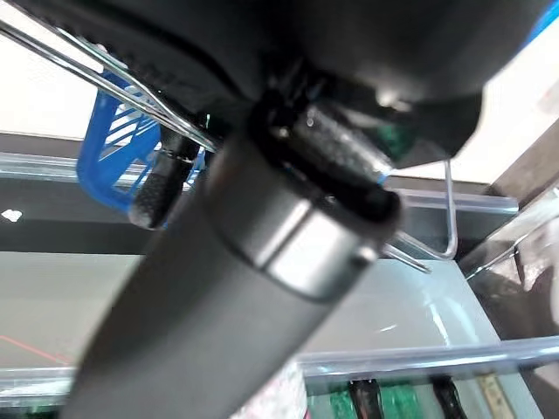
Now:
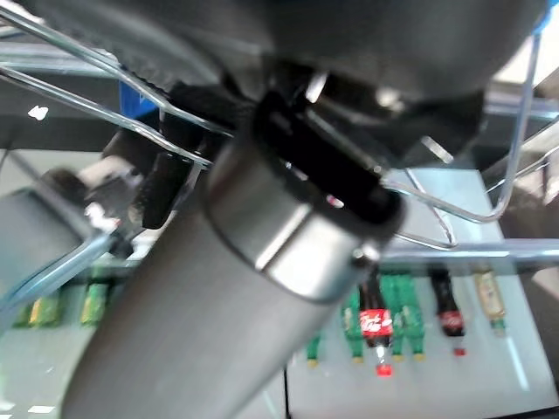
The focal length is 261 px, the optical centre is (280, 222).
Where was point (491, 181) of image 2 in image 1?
[468, 269]
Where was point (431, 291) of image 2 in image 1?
[436, 402]
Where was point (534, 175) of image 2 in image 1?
[509, 263]
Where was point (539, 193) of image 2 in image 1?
[517, 280]
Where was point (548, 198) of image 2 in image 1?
[527, 285]
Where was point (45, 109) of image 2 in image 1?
[19, 213]
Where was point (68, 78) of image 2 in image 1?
[48, 182]
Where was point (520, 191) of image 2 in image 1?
[498, 278]
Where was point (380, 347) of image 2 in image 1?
out of view
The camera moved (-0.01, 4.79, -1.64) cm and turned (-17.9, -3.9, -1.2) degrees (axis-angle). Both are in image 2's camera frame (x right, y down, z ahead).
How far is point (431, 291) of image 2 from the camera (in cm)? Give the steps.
Same point in image 1: (436, 402)
Lens distortion: small
With the camera's turn undone = (436, 402) rotated by (17.9, 3.9, 1.2) degrees = (433, 308)
Parallax in y = 308 - 291 = 17 px
Pixels from centre = 308 - 222 = 86 px
Depth = (focal length * move down - pixels from centre * move ahead) / parallax = (261 * 4.79 - 86 * (-1.64)) / 17 = (1250.19 - (-141.04)) / 17 = 1391.23 / 17 = 81.8 cm
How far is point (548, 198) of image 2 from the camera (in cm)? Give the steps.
Same point in image 1: (527, 285)
Lens distortion: too large to triangulate
Depth by eye ~ 90.5 cm
